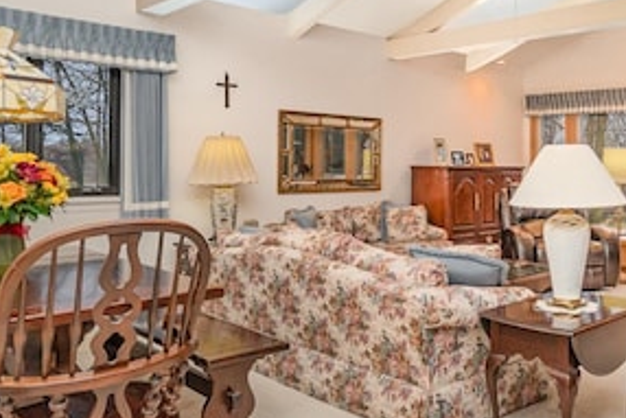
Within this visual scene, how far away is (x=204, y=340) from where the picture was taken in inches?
127

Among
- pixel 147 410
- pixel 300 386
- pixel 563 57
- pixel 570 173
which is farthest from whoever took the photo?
pixel 563 57

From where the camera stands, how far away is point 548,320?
2601 millimetres

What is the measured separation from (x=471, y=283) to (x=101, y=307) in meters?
1.80

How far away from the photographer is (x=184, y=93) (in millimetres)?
5914

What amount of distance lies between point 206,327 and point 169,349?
1.30 meters

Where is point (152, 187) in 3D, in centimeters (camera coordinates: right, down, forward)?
(-122, -20, 566)

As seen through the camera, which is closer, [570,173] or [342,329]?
[570,173]

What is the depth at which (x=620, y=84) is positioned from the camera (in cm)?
721

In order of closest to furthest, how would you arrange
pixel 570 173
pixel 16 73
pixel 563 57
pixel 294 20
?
1. pixel 570 173
2. pixel 16 73
3. pixel 294 20
4. pixel 563 57

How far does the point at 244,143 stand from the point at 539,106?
4276 millimetres

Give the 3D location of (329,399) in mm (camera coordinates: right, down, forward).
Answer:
(115, 967, 3449)

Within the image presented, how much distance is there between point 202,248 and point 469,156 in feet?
20.5

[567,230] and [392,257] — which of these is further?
[392,257]

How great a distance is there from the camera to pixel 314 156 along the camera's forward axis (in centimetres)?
673

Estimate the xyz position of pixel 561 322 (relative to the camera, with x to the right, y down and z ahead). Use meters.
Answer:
(1.03, 0.48, 2.55)

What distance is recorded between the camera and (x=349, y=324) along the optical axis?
3235mm

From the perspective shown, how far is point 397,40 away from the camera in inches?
280

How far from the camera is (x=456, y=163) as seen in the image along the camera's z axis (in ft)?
25.0

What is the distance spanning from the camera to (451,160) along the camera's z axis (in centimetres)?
766

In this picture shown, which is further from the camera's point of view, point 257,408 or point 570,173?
point 257,408

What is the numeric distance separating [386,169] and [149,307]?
17.3ft

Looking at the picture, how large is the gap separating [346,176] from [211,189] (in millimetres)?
1573
